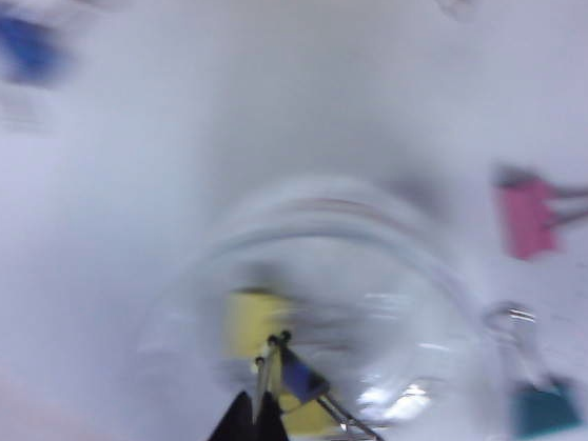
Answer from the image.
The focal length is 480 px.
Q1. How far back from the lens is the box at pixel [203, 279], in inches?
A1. 7.7 inches

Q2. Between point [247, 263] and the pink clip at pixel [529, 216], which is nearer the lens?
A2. The pink clip at pixel [529, 216]

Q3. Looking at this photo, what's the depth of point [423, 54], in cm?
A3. 17.0 centimeters

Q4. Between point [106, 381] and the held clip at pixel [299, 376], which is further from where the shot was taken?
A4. Point [106, 381]

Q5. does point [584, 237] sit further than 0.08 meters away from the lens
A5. Yes

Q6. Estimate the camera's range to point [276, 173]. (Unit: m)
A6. 0.184 meters

